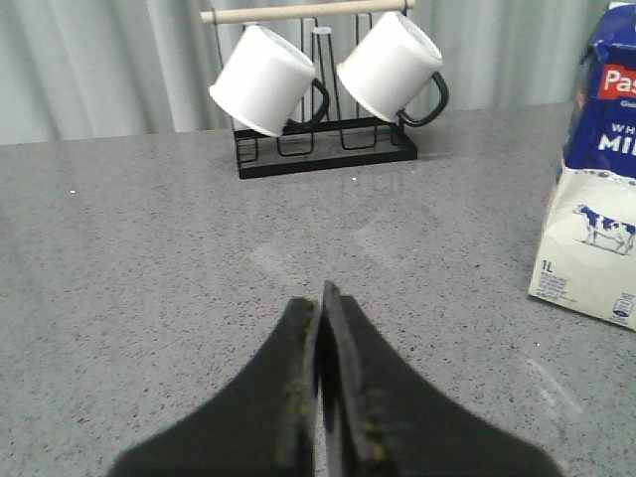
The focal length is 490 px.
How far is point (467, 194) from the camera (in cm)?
53.1
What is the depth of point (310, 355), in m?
0.090
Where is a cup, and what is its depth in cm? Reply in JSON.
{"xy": [268, 75], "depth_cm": 49.7}
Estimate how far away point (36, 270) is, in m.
0.444
